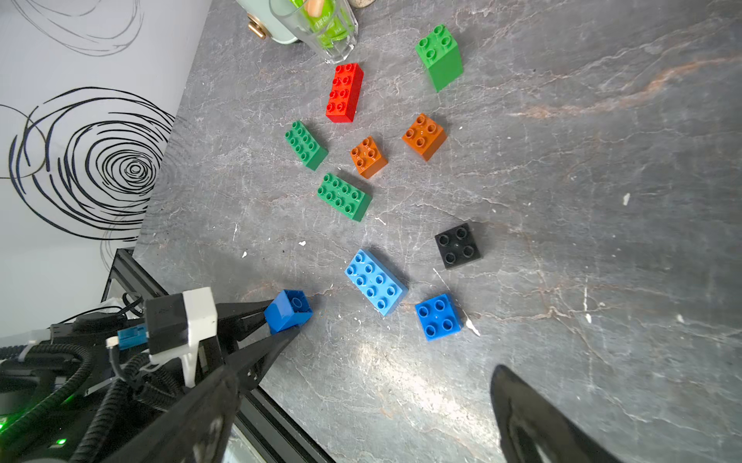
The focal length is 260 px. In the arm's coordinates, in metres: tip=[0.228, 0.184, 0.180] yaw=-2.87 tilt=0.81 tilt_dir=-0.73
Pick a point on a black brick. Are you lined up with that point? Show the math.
Black brick: at (457, 245)
Spot straight below the gripper: (451, 325)
Gap right in the image ≈ 0.009 m
Gap up in the image ≈ 0.065 m
Image right, in the arm's axes = (cos(yaw), sin(yaw)) = (cos(-2.87), sin(-2.87)) = (-0.963, -0.268)
Image up, in the arm's axes = (-sin(yaw), cos(yaw)) = (0.268, -0.963)
Move = gap right × image right + gap up × image up = 0.009 × (-0.963, -0.268) + 0.065 × (0.268, -0.963) = (0.009, -0.065) m
Target = tip + move = (0.228, 0.184) + (0.009, -0.065) = (0.237, 0.119) m
Distance to move = √(0.009² + (-0.065)²) = 0.066 m
Lined up (within 0.02 m)? 0.066 ≥ 0.02, so no
